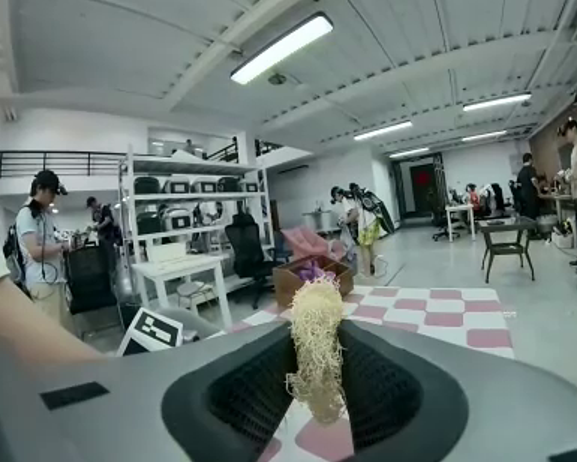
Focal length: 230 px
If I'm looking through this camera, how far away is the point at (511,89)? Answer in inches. 98.7
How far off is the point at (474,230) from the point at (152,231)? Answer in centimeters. 564.4
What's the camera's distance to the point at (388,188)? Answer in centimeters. 516.1
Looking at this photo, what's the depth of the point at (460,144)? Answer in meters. 4.466
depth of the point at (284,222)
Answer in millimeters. 5823
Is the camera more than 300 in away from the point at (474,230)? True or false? False.
